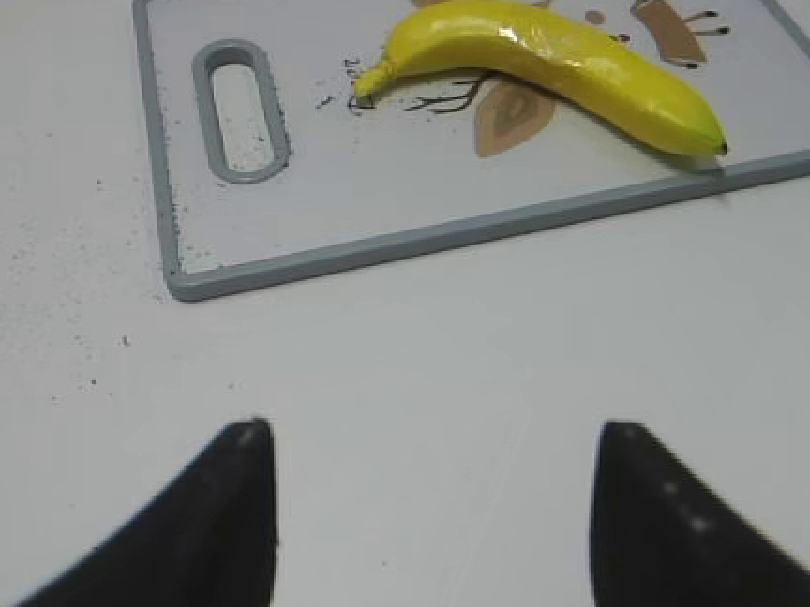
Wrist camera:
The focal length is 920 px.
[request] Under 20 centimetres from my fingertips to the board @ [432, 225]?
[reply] nope
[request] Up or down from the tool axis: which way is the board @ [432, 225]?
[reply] down
